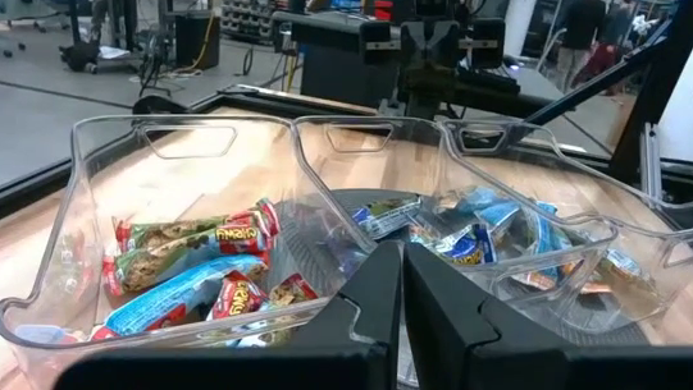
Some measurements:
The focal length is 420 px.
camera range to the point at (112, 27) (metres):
3.2
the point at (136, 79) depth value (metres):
2.8
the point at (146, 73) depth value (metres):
2.9
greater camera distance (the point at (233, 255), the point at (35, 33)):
point at (35, 33)
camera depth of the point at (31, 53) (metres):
2.9
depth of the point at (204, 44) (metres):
3.2
